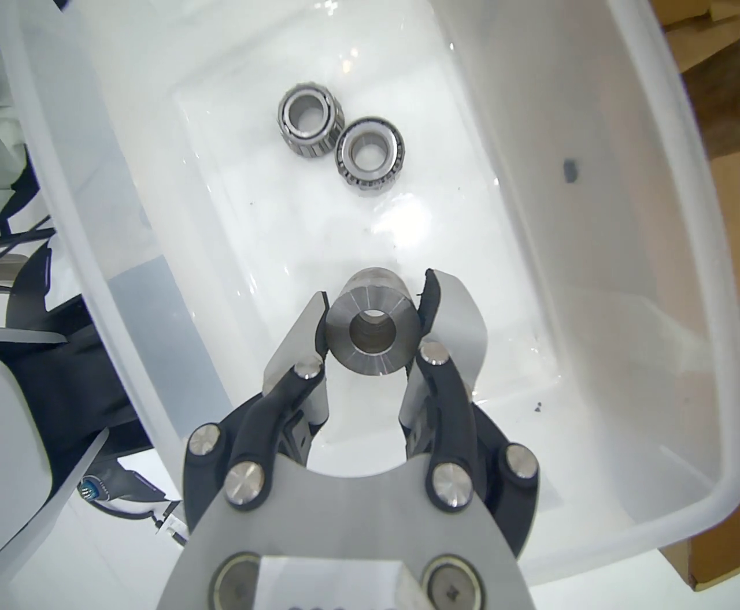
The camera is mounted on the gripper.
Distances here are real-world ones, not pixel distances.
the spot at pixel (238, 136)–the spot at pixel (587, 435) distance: 301 millimeters
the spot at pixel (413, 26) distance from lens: 151 millimeters
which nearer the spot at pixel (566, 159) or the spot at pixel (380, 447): The spot at pixel (566, 159)
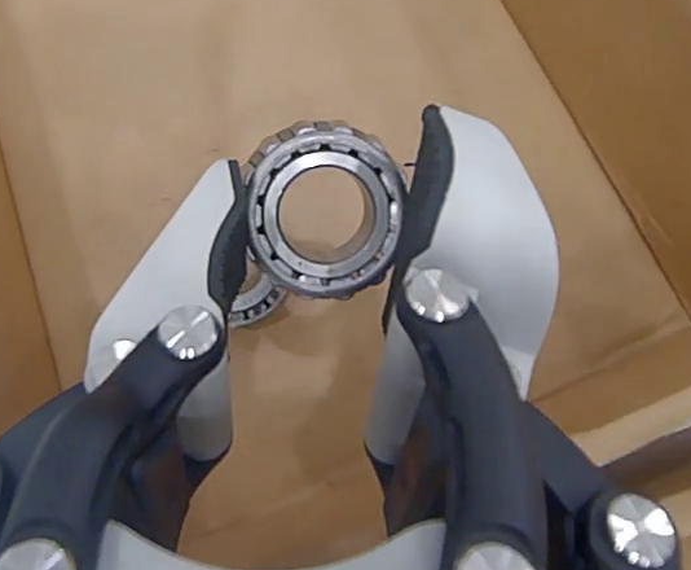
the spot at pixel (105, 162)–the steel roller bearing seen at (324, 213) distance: 84 millimeters
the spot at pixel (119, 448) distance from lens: 78 millimeters
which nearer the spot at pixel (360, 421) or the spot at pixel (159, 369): The spot at pixel (159, 369)
